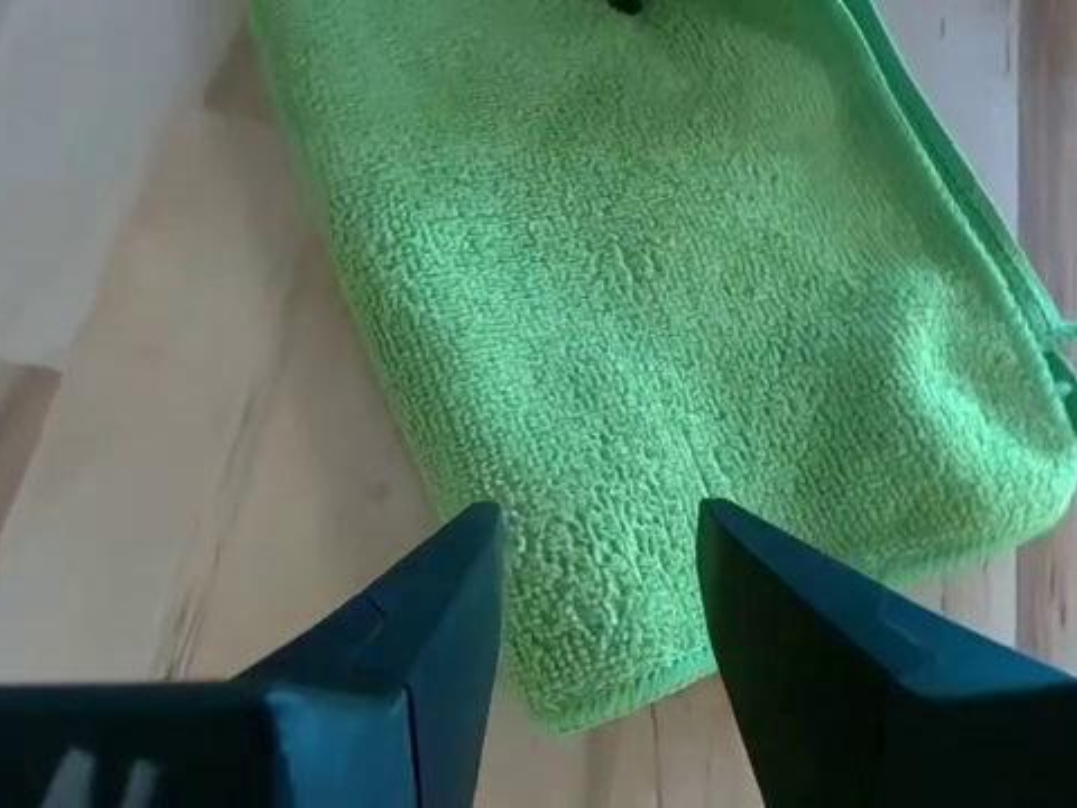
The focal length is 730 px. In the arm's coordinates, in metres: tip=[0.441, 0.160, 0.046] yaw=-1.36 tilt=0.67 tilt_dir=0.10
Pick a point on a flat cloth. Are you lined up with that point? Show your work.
Flat cloth: pixel (707, 270)
Where the gripper would land if lowered vertically: (573, 553)
Offset right in the picture ≈ 0.034 m
Offset up in the picture ≈ 0.067 m
Picture right, in the arm's axes = (cos(yaw), sin(yaw)) = (cos(-1.36), sin(-1.36)) = (0.209, -0.978)
Picture up, in the arm's axes = (-sin(yaw), cos(yaw)) = (0.978, 0.209)
Move = offset right × picture right + offset up × picture up = 0.034 × (0.209, -0.978) + 0.067 × (0.978, 0.209) = (0.073, -0.019) m
Target = tip + move = (0.441, 0.160) + (0.073, -0.019) = (0.514, 0.141) m
Length of the move = √(0.073² + (-0.019)²) = 0.075 m
Lined up (within 0.02 m)? 0.075 ≥ 0.02, so no
